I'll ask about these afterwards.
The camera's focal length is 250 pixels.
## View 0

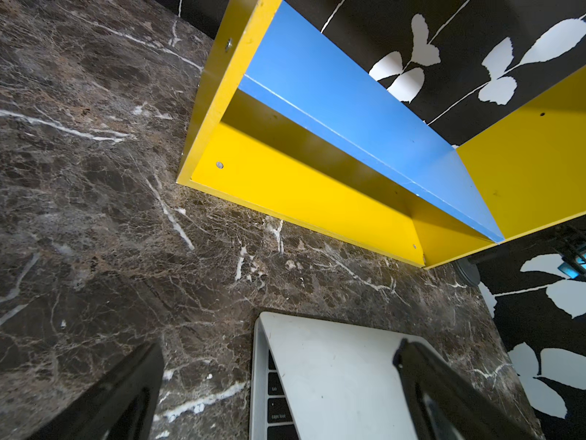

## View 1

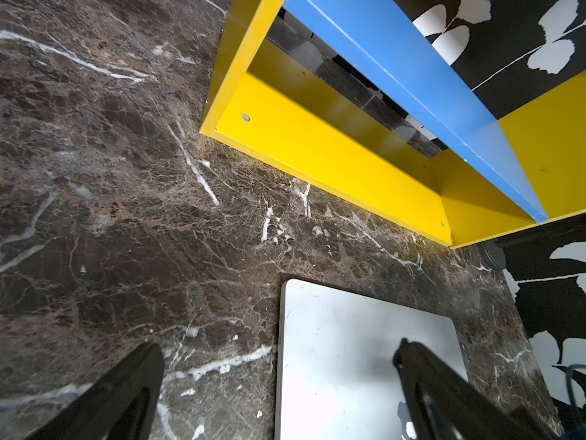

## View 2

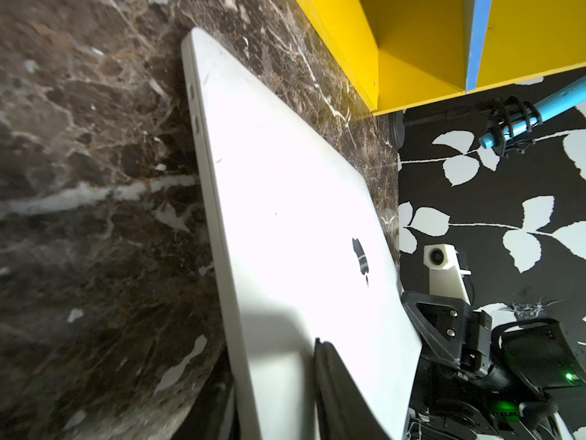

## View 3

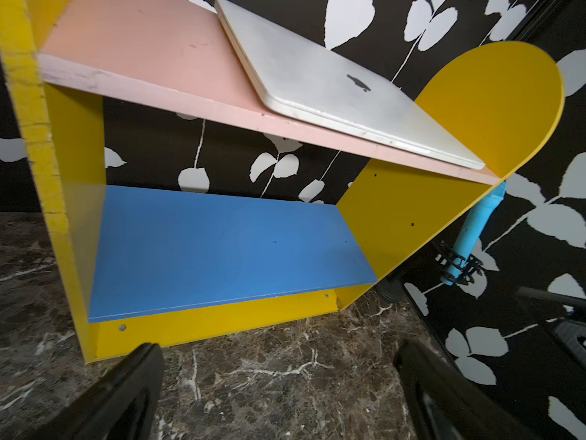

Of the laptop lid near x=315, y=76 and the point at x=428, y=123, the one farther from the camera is the point at x=428, y=123.
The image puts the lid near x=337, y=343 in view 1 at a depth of 238 mm.
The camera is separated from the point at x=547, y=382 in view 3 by 615 mm.
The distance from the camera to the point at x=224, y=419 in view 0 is 203 mm.
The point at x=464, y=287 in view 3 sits 728 mm from the camera.
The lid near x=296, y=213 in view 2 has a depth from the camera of 136 mm.
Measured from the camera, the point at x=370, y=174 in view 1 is 394 mm away.
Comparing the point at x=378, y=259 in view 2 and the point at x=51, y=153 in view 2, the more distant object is the point at x=378, y=259 in view 2.
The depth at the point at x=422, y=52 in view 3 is 567 mm.
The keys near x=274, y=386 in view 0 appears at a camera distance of 228 mm.
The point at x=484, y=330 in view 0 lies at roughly 572 mm from the camera.
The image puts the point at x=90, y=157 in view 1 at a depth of 175 mm.
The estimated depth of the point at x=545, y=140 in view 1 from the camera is 426 mm.
